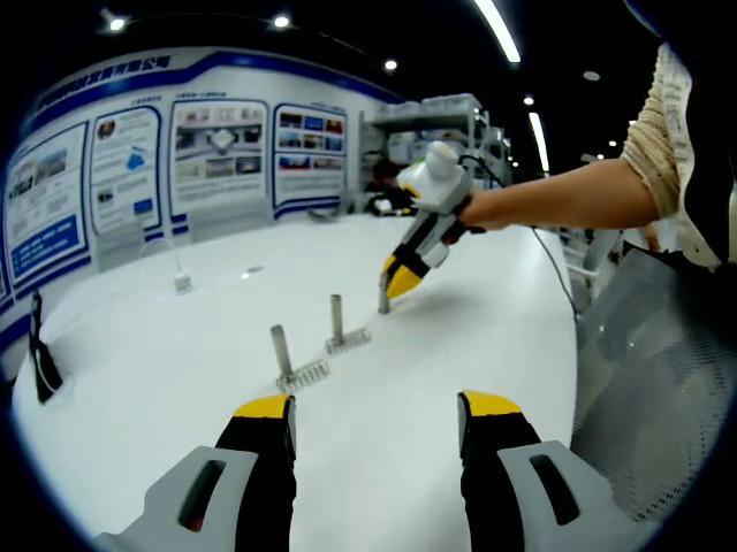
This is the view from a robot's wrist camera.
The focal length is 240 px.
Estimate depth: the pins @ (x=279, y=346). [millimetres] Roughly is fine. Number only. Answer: 196
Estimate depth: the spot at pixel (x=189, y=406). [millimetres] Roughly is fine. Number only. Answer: 158
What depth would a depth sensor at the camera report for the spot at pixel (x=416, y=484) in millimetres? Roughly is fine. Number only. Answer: 119
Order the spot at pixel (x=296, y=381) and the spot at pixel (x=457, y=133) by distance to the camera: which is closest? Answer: spot at pixel (x=296, y=381)
